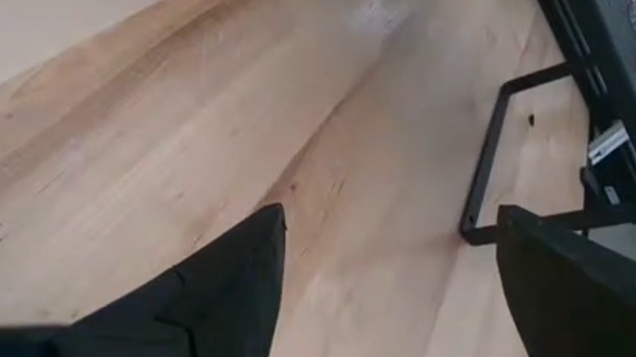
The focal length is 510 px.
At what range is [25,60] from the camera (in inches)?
6.75

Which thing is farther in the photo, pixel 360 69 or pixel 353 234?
pixel 360 69

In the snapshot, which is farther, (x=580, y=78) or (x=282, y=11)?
(x=580, y=78)

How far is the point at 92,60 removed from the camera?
0.618 ft

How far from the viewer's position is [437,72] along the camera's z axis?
392mm

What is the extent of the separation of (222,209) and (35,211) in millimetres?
71

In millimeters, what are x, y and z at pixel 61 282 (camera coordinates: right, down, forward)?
(-81, 33, 166)

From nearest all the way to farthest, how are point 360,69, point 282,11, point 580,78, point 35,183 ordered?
point 35,183 → point 282,11 → point 360,69 → point 580,78

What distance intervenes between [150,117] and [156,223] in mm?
42

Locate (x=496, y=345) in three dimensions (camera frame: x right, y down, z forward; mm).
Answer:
(127, 118, 359)

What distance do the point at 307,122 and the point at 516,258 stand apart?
0.603ft

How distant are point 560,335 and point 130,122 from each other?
0.165 meters

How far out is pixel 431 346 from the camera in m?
0.302

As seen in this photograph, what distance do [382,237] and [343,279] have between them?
4.3 cm

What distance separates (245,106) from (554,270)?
0.591ft

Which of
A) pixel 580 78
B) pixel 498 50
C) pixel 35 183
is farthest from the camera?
pixel 580 78

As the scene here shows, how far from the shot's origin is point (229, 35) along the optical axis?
240mm

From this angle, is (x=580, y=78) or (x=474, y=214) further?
(x=580, y=78)

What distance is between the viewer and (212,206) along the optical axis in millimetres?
213

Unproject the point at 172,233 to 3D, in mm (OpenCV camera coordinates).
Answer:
(-55, 20, 197)

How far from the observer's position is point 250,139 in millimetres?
236

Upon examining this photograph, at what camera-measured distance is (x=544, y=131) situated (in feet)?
1.822

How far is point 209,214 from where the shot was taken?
8.33 inches
